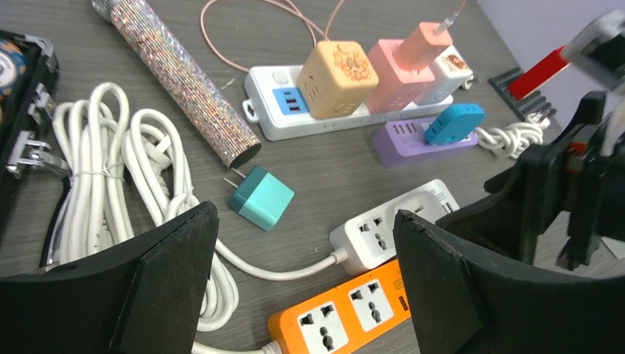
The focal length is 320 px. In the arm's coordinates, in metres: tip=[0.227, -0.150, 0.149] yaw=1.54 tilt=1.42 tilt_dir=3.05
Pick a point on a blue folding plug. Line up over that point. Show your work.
Blue folding plug: pixel (261, 198)
Where the gripper would land: (240, 280)
Offset right in the picture ≈ 0.006 m
Offset up in the picture ≈ 0.064 m
Picture right, in the arm's axes = (cos(yaw), sin(yaw)) = (cos(1.54), sin(1.54)) = (0.031, 1.000)
Picture up, in the arm's axes = (-sin(yaw), cos(yaw)) = (-1.000, 0.031)
Move = offset right × picture right + offset up × picture up = 0.006 × (0.031, 1.000) + 0.064 × (-1.000, 0.031) = (-0.064, 0.008) m
New position = tip + move = (0.227, -0.150) + (-0.064, 0.008) = (0.163, -0.142) m
Length of the move = √((-0.064)² + 0.008²) = 0.064 m
Lined up already (within 0.02 m)? 0.064 ≥ 0.02, so no
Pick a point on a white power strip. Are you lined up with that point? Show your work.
White power strip: pixel (285, 123)
Where the gripper would land: (240, 280)
Offset right in the picture ≈ 0.022 m
Offset up in the picture ≈ 0.150 m
Picture right, in the arm's axes = (cos(yaw), sin(yaw)) = (cos(1.54), sin(1.54)) = (0.031, 1.000)
Picture up, in the arm's axes = (-sin(yaw), cos(yaw)) = (-1.000, 0.031)
Move = offset right × picture right + offset up × picture up = 0.022 × (0.031, 1.000) + 0.150 × (-1.000, 0.031) = (-0.149, 0.027) m
New position = tip + move = (0.227, -0.150) + (-0.149, 0.027) = (0.078, -0.123) m
Length of the move = √((-0.149)² + 0.027²) = 0.151 m
Lined up (within 0.02 m)? 0.151 ≥ 0.02, so no
